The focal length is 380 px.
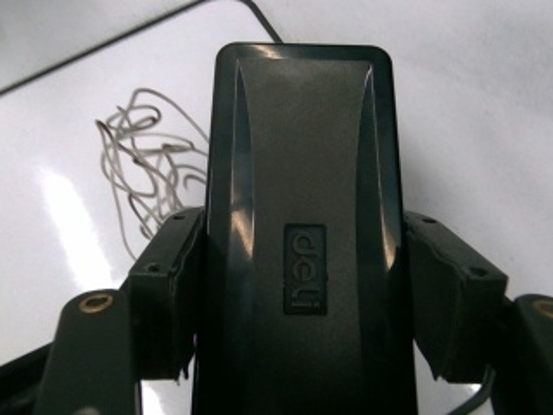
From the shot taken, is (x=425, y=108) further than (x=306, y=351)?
Yes

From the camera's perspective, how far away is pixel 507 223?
0.491 ft

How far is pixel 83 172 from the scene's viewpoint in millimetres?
155

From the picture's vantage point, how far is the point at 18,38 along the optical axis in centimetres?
18.2

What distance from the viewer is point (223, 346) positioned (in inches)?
2.84

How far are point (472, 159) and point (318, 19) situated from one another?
0.097 m

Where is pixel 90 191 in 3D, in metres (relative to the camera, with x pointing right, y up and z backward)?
(-0.077, 0.007, -0.152)

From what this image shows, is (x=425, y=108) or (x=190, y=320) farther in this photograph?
(x=425, y=108)

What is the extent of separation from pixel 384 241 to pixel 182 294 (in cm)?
4.2

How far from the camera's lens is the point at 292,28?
0.181m

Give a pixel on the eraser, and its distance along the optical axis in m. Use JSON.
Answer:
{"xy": [301, 225], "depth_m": 0.080}

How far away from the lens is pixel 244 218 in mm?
80

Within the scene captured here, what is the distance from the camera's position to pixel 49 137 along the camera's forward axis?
16.0cm

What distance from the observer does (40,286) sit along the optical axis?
140mm

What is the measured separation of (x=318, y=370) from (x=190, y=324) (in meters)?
0.026

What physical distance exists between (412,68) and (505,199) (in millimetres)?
70

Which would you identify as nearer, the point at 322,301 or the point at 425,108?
the point at 322,301

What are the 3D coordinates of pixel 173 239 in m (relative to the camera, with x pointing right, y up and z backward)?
(-0.021, -0.006, -0.074)
